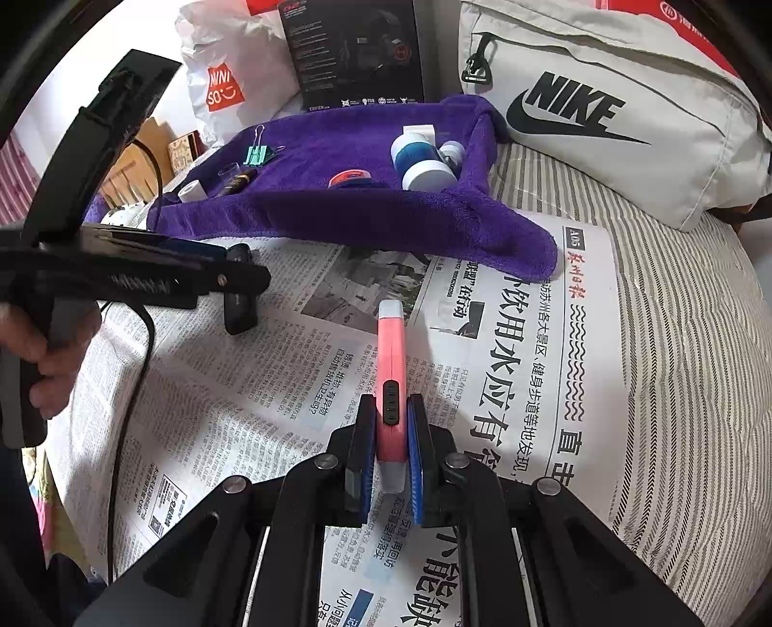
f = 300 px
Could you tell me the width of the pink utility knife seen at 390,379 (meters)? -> Approx. 0.012 meters.
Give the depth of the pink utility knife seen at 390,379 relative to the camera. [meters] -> Approx. 0.117 meters.
